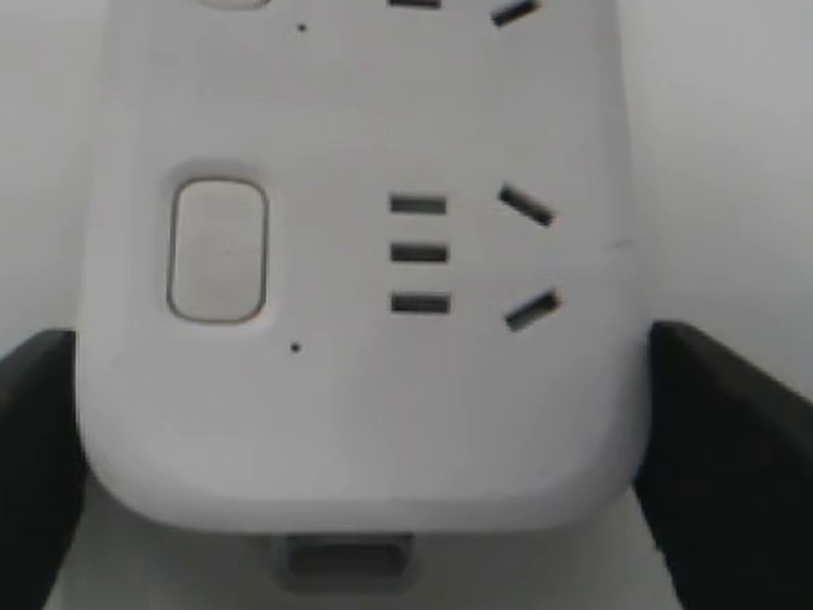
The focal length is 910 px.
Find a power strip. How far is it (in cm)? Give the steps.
Location: (363, 317)
Endpoints: (98, 158), (627, 158)
Apparent size = 627 − 98 = 529 px
True size ≈ 6.8 cm
Depth = focal length × true size / apparent size = 910 × 6.8 / 529 = 11.7 cm
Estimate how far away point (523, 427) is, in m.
0.107
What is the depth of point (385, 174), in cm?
11.4
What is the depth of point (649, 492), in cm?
11.7
